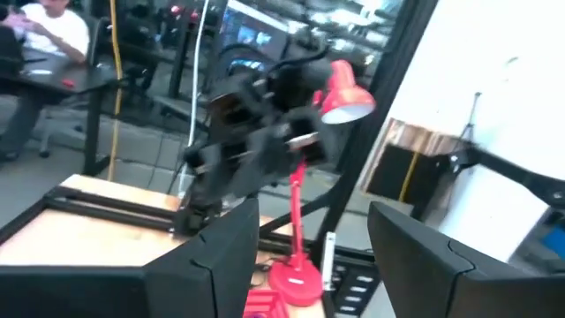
Please tell me whether the point at (x=295, y=210) or the point at (x=399, y=177) is farther from the camera.
=> point at (x=399, y=177)
Estimate how far from the lens the point at (x=90, y=73) is. In meters, please. Roughly is fine.
=> 2.3
What distance separates the point at (x=152, y=60) from the camera, in meters? Roughly is fine.
=> 3.1
